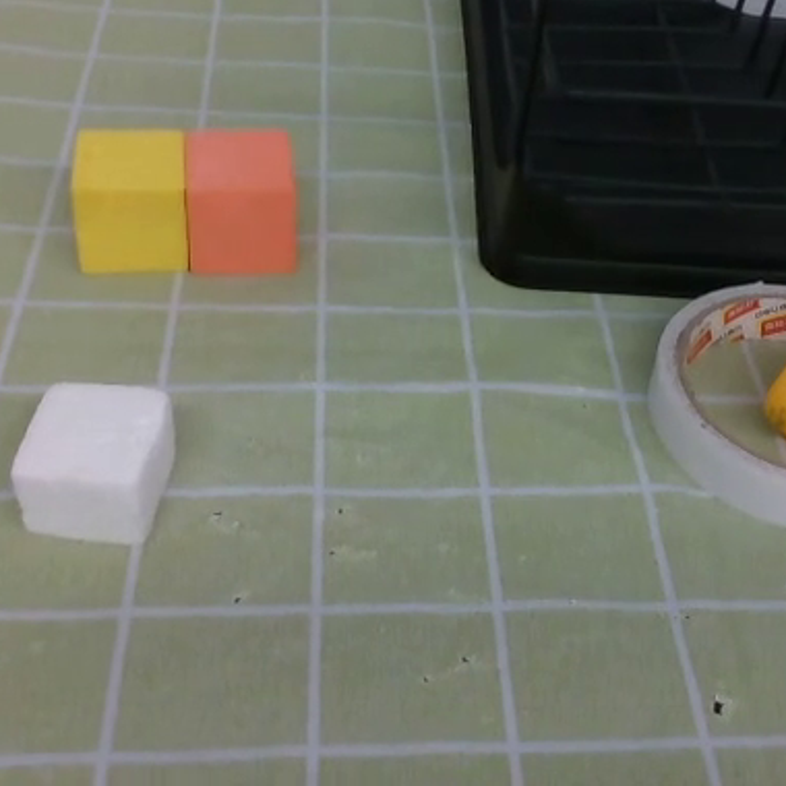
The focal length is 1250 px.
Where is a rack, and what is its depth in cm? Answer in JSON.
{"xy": [756, 228], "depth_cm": 46.5}
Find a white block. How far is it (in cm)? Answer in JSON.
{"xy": [96, 460], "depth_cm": 34.2}
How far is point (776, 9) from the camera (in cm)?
63.9
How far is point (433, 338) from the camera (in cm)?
44.3
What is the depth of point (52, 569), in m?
0.35
